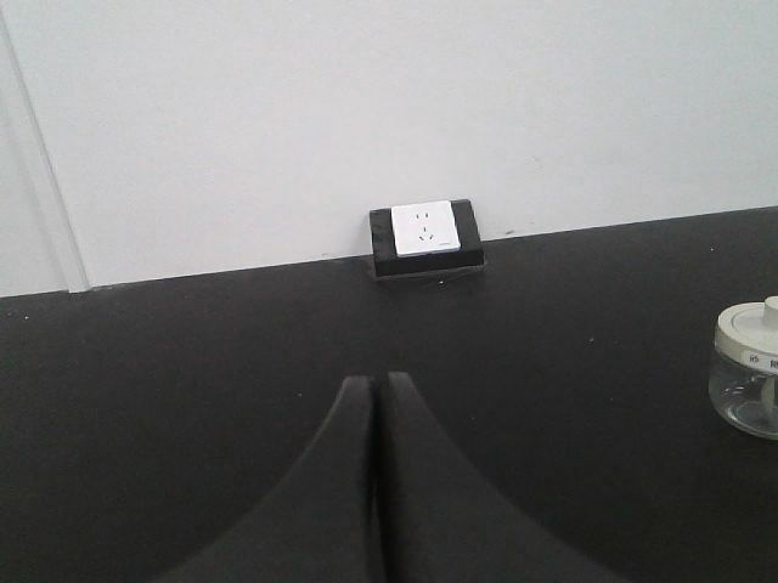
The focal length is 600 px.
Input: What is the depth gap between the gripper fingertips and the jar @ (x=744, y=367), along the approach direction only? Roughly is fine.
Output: around 26 cm
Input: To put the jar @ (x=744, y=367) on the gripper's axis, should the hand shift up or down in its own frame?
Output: down
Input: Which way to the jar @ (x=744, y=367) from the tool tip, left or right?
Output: right
